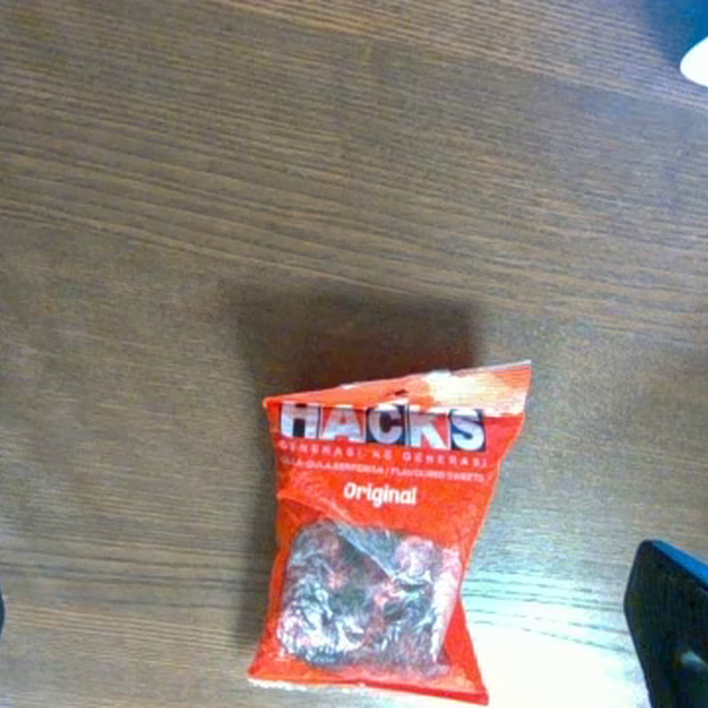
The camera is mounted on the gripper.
the red snack bag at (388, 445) along-axis offset from fingertips (centimeters): 15.7
L/R offset from the fingertips to the red snack bag (centimeters): right by 3.0
